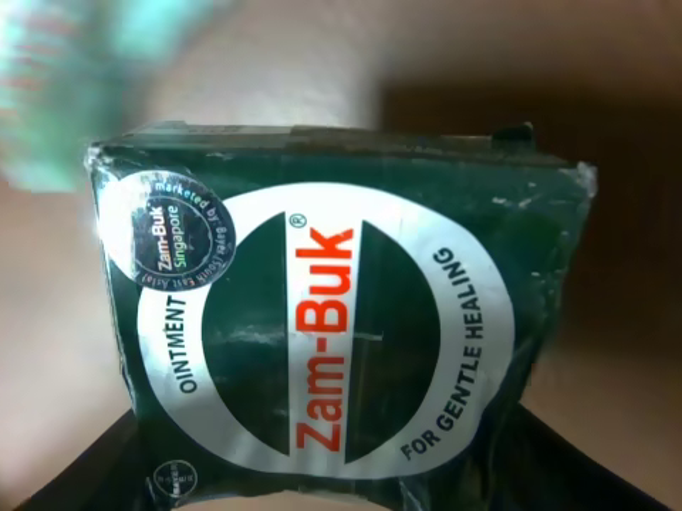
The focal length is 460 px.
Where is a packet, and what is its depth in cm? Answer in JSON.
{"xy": [337, 260], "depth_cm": 5.9}
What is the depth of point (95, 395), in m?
0.191
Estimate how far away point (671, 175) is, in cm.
8.4
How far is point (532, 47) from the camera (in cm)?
8.7
